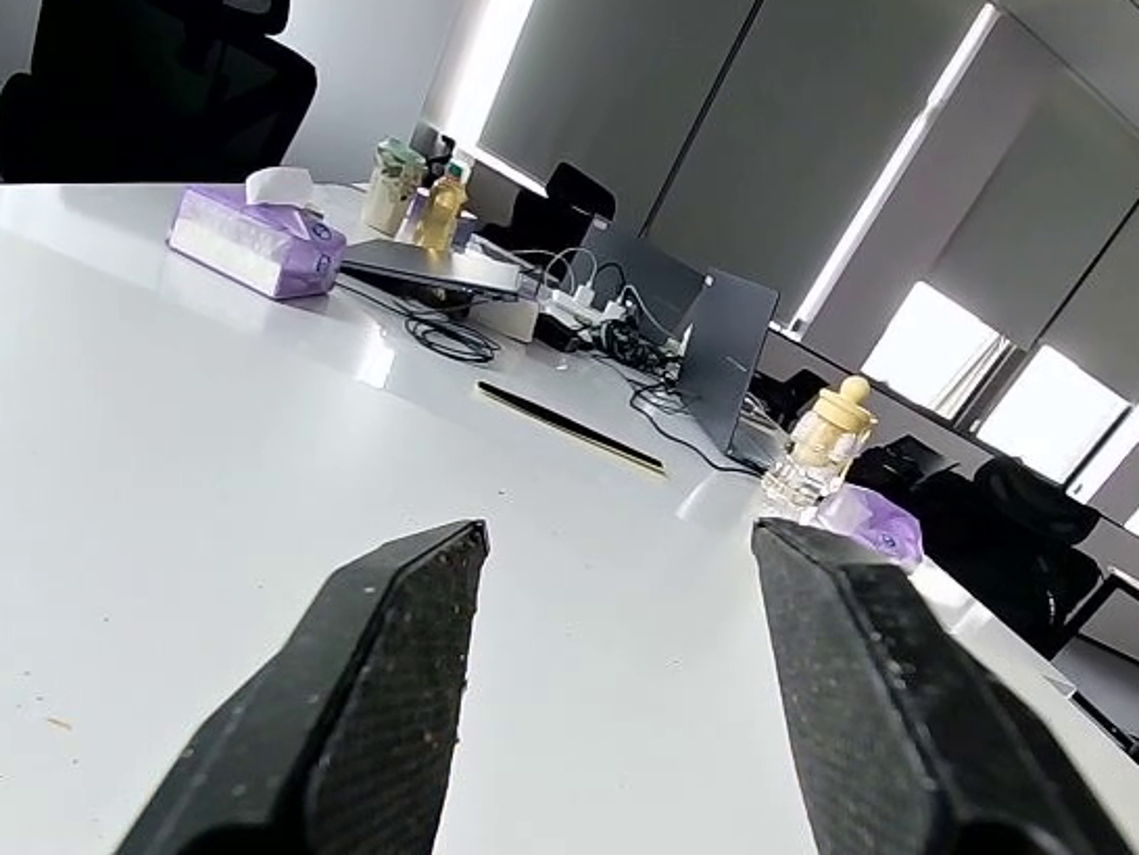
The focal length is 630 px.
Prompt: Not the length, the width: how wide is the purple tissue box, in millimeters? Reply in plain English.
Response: Roughly 69 mm.

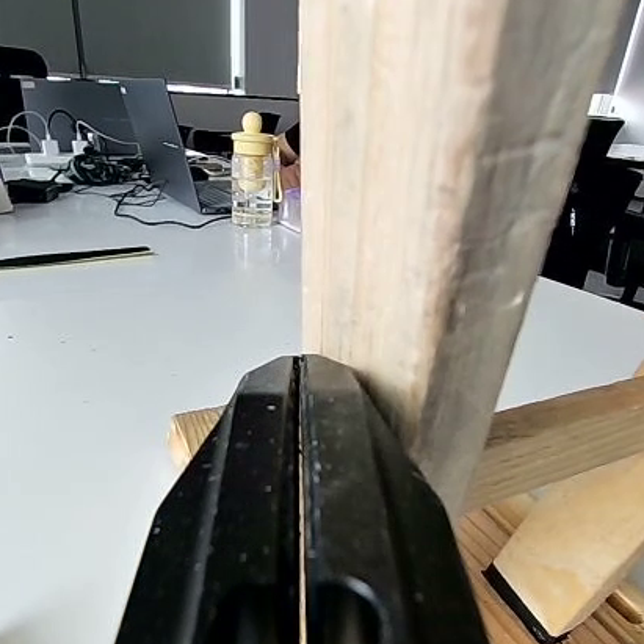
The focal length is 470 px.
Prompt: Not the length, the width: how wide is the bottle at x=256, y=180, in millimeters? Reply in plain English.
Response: Roughly 77 mm.

